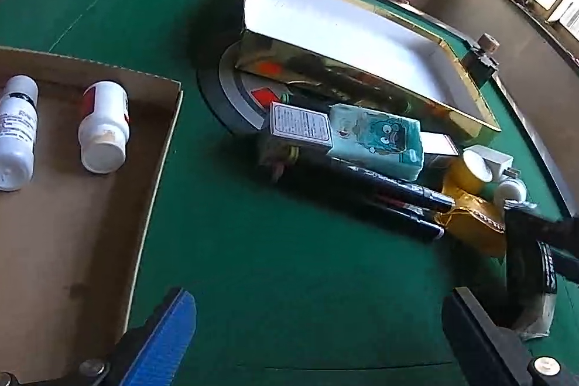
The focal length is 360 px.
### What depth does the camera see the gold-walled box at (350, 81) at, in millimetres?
The depth is 334 mm.

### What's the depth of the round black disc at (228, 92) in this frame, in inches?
Approximately 11.5 in.

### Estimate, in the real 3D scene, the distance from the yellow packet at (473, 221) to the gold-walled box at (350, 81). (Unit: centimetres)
The distance is about 17.3 cm.

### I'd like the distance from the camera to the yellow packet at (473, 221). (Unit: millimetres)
That's 292 mm.

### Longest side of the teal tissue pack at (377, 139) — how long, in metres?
My estimate is 0.077 m.

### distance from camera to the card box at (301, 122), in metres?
0.257 m.

